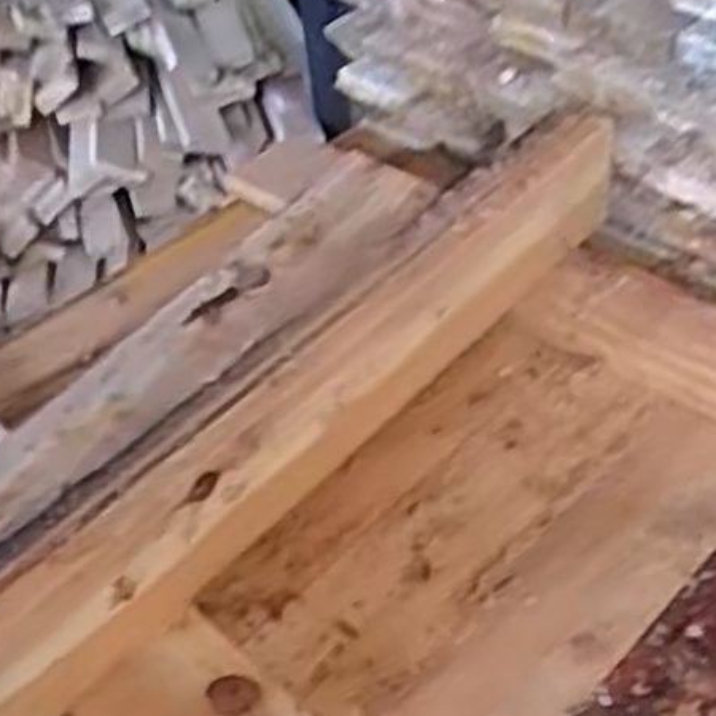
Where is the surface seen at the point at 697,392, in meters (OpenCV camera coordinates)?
(0.189, 0.019, 0.638)

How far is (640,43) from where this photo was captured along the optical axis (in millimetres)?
680

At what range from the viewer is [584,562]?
56.5 centimetres

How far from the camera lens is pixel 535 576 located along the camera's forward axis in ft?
1.839

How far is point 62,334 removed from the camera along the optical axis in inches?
28.93

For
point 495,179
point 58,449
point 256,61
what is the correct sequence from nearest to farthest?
point 58,449 → point 495,179 → point 256,61

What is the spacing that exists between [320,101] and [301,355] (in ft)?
3.044

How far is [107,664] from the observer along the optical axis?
1.681 ft

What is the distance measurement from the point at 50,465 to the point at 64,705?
13.7 centimetres

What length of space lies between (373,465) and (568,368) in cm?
13.2

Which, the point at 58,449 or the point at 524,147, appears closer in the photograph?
the point at 58,449

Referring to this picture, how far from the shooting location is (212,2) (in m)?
1.486

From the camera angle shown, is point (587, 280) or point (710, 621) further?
point (587, 280)

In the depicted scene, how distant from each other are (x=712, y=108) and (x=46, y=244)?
1.070 meters

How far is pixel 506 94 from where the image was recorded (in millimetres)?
777

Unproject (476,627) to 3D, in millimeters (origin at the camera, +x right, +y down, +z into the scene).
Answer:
(56, 128, 540)

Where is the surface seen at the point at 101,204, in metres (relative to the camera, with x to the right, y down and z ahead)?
(-0.332, -0.197, 1.513)

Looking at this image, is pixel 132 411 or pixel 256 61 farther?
pixel 256 61

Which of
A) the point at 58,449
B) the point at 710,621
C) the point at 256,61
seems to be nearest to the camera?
the point at 710,621

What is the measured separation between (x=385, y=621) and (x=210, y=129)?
103.9 cm

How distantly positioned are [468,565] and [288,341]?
14.2cm

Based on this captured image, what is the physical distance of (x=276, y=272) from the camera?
2.274 feet

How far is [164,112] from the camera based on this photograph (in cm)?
147.4
